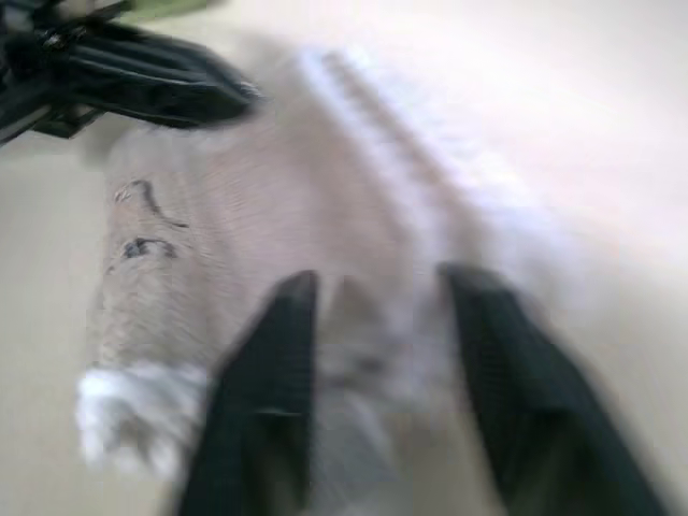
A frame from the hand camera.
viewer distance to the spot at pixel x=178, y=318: 11.1 centimetres
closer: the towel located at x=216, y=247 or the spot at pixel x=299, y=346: the spot at pixel x=299, y=346
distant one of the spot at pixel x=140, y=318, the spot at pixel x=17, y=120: the spot at pixel x=17, y=120
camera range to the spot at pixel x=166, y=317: 11.1 centimetres
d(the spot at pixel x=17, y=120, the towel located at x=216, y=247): 8.9 centimetres
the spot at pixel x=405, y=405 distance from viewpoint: 8.8 centimetres
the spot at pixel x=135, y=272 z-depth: 12.3 centimetres
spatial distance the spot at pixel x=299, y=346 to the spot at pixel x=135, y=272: 7.4 centimetres
